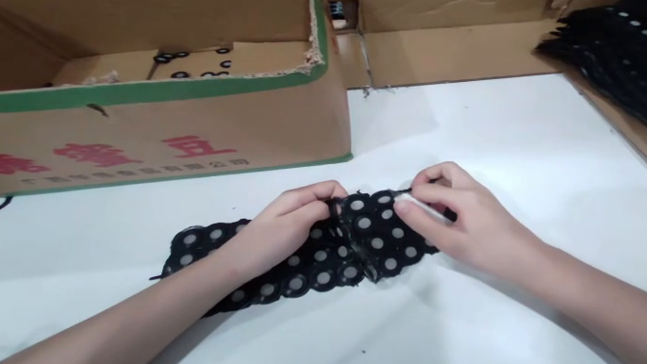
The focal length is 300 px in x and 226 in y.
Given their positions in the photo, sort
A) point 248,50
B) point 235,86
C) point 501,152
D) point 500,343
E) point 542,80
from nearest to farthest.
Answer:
point 235,86
point 500,343
point 501,152
point 542,80
point 248,50

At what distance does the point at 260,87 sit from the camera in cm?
19.4

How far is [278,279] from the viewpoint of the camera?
0.28m

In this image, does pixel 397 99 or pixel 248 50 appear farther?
pixel 248 50

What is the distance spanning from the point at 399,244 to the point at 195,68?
42.8 cm

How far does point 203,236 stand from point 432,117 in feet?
0.95

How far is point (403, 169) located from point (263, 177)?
0.492 feet

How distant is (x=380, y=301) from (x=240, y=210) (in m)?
0.17

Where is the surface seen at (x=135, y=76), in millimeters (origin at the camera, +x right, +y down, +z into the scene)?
(-262, -203, 473)

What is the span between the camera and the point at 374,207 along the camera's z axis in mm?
257

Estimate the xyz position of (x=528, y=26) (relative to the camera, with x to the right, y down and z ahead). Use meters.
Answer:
(0.333, -0.340, 0.384)

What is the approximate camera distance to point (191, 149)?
0.29 m

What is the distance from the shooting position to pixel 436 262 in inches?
10.00

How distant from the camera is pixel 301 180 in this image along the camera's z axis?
0.33m

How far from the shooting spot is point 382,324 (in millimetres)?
244

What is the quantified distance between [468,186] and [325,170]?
0.16 metres

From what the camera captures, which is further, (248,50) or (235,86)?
(248,50)

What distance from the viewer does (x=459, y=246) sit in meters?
0.19

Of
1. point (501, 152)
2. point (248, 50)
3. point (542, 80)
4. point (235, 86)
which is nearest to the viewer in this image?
point (235, 86)

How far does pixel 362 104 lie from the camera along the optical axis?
0.38 metres

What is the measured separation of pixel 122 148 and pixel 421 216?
0.25 metres

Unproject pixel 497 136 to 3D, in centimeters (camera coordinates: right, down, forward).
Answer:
(19.7, -6.7, 30.1)

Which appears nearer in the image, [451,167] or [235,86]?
[235,86]
